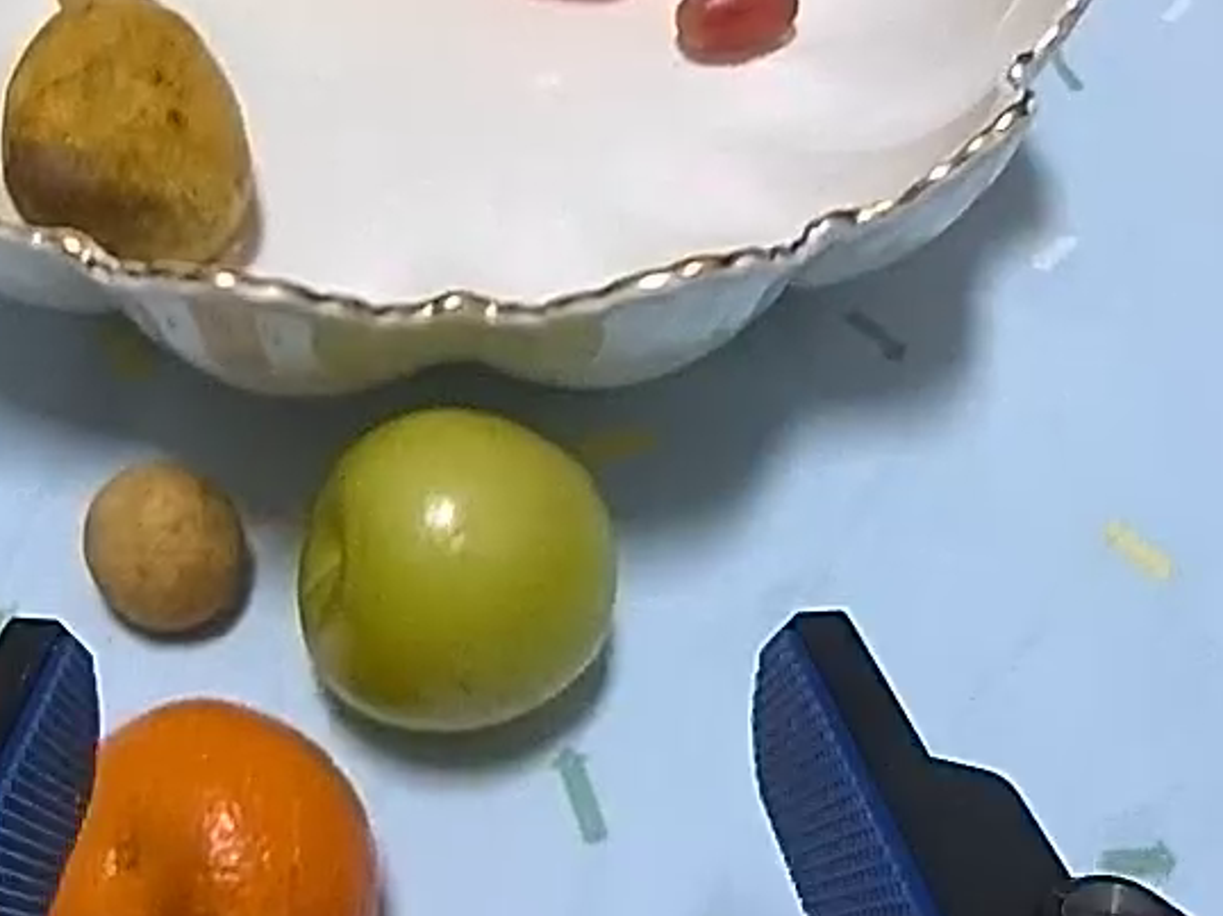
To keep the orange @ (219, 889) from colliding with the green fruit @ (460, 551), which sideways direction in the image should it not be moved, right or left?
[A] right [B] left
[A]
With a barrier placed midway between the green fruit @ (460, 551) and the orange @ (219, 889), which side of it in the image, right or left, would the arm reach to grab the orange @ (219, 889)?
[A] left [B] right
[A]
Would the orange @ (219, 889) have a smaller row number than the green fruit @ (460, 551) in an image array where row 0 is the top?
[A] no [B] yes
[A]
